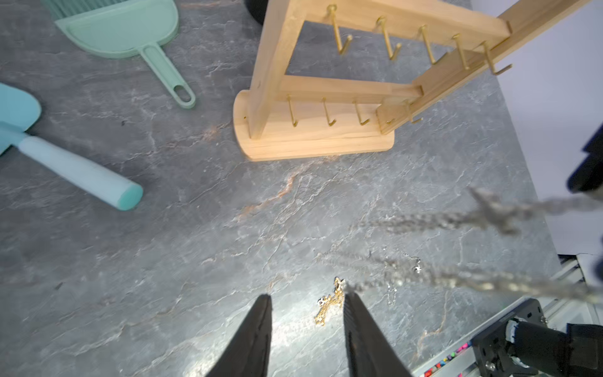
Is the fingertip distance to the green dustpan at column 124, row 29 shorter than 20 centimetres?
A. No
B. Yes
A. No
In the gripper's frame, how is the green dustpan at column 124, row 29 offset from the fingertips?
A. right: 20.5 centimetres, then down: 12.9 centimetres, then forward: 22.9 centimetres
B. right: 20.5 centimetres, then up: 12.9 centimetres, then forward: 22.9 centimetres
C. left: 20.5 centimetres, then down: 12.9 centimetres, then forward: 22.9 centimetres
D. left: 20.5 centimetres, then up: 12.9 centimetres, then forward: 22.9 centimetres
D. left: 20.5 centimetres, then up: 12.9 centimetres, then forward: 22.9 centimetres
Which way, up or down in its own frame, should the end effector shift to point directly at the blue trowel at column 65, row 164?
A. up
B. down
A. up
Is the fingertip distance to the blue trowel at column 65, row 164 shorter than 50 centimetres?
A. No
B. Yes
B. Yes
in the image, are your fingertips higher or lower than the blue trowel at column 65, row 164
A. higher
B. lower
B. lower
